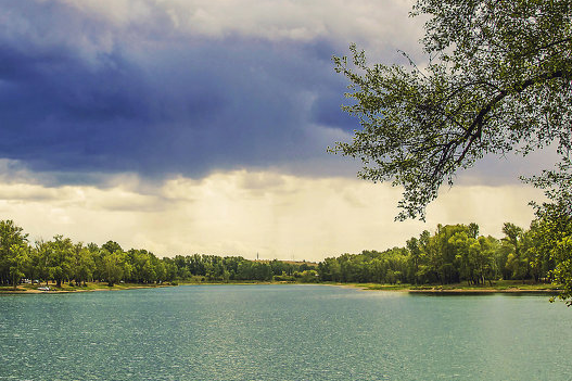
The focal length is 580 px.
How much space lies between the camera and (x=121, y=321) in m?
72.3

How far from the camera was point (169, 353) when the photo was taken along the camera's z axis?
43972mm

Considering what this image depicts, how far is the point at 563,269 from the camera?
14.8m

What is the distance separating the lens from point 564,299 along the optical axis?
617 inches

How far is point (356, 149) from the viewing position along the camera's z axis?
14.1 metres

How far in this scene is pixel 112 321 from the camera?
236 ft

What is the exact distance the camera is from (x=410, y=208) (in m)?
14.5

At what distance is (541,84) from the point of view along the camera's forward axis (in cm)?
1283

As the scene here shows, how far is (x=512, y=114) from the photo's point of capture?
559 inches

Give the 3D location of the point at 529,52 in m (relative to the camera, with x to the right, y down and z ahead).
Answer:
(4.51, -2.74, 12.26)
